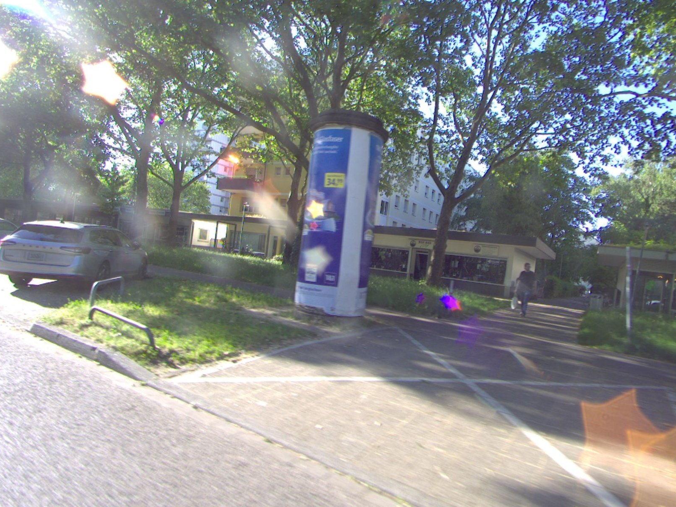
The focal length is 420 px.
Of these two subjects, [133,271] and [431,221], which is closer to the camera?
[133,271]

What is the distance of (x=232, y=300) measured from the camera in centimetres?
979

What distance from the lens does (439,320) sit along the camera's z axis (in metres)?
10.3

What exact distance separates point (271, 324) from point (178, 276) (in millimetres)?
8260

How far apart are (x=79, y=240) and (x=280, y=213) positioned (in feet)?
96.3

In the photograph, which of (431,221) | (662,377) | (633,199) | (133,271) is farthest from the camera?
(431,221)

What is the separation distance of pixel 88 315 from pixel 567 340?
9656mm

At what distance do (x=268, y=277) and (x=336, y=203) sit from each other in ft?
29.8

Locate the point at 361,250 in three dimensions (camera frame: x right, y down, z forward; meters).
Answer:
(0.49, -0.06, 8.25)

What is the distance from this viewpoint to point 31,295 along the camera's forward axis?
29.4 feet

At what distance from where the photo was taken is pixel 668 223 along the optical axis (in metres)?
33.1

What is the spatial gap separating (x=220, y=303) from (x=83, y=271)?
2.89 m

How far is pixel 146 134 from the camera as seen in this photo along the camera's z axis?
951 inches

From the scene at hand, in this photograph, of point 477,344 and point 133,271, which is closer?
point 477,344

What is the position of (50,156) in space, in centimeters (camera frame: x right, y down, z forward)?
(-1962, -638, 3013)

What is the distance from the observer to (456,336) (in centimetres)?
832

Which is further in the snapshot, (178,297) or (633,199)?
(633,199)

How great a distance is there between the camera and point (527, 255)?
98.0ft

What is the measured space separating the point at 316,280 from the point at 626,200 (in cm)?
4417

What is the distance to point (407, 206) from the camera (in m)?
48.7

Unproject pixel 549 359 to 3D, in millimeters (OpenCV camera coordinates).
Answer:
(3728, 1791, 7076)

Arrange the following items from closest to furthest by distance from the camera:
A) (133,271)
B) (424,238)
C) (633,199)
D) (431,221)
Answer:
1. (133,271)
2. (424,238)
3. (633,199)
4. (431,221)

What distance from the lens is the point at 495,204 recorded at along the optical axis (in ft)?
123
